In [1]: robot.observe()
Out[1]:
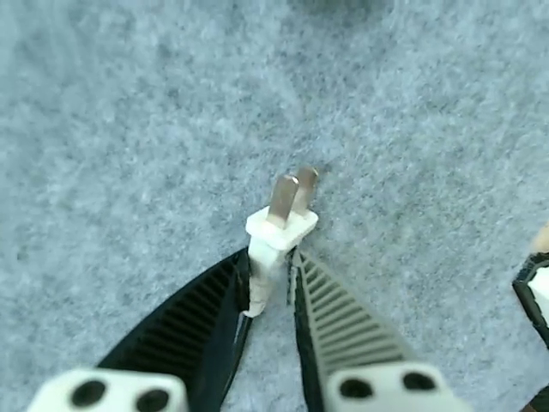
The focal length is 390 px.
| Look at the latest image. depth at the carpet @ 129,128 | 10.0 cm |
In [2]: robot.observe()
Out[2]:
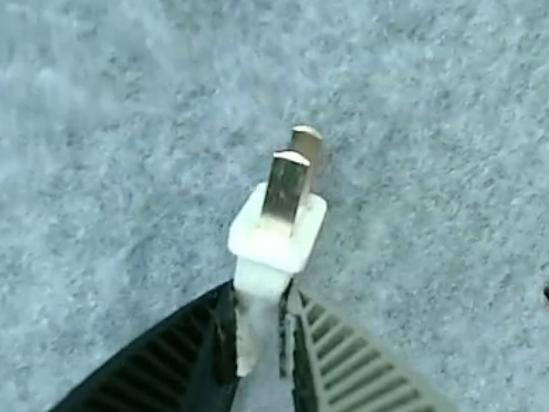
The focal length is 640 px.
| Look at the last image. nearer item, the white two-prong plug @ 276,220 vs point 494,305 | the white two-prong plug @ 276,220 |
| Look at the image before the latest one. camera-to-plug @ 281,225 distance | 11.3 cm |
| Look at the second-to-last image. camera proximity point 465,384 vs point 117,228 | point 117,228 |
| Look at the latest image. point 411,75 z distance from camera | 13.4 cm |
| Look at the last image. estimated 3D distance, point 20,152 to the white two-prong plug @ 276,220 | 4.5 cm |
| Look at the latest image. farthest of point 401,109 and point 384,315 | point 384,315 |
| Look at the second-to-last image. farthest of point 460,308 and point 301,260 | point 460,308 |
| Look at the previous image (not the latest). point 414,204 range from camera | 13.7 cm |
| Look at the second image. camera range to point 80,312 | 12.6 cm |
